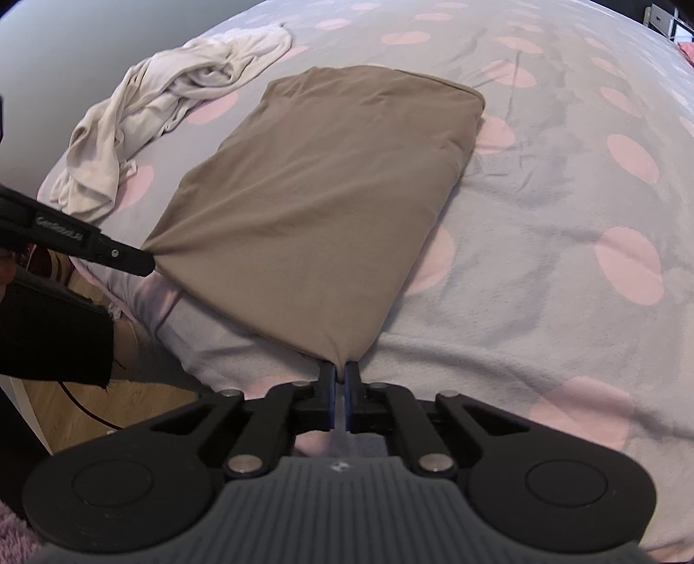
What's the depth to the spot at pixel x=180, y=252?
About 21.6 cm.
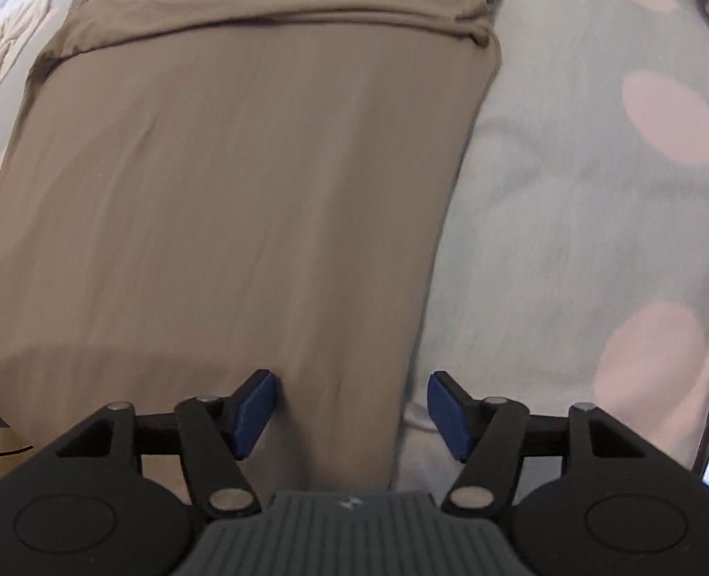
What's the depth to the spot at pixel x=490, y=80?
About 19.0 cm.
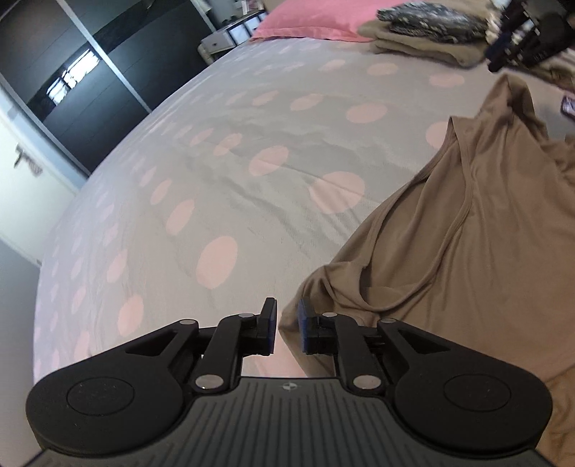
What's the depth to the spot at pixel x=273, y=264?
About 29.5 cm.
